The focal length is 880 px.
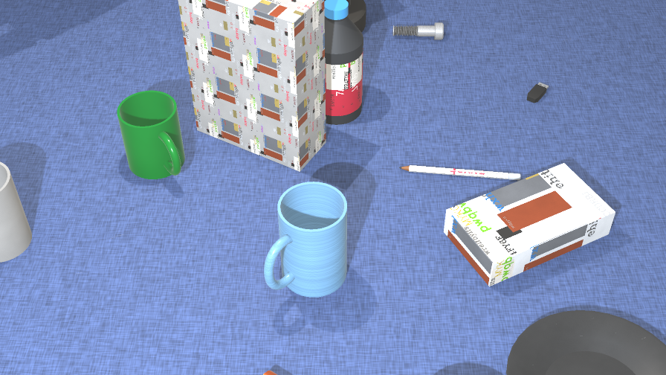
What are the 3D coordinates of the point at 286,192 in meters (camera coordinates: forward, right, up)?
(0.926, -0.049, -0.005)

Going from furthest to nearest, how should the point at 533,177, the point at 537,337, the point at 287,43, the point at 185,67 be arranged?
the point at 185,67, the point at 533,177, the point at 287,43, the point at 537,337

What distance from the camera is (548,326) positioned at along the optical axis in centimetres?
90.7

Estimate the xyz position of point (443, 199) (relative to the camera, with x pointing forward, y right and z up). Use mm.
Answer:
(1066, 134, -14)

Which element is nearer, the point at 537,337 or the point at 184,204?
the point at 537,337

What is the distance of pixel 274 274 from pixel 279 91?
214 millimetres

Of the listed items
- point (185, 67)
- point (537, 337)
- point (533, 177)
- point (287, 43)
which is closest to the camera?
point (537, 337)

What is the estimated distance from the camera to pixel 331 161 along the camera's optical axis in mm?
1115

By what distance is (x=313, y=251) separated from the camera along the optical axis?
0.91 m

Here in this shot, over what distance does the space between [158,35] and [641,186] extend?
717 millimetres

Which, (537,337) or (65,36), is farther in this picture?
(65,36)

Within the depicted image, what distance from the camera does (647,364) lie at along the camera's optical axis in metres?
0.88

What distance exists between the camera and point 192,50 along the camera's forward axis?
106.2 cm

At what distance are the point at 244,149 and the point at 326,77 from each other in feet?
0.46

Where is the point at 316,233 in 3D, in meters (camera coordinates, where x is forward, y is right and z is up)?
(0.888, -0.017, -0.046)

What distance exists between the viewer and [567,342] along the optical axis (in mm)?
905

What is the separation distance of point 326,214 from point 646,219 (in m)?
0.39

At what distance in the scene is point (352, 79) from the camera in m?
1.12

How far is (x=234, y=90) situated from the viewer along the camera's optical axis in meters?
1.07

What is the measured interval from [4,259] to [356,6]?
61.9 cm

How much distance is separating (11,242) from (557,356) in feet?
1.99

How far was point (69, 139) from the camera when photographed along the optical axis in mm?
1147

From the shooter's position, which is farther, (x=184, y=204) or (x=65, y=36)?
(x=65, y=36)
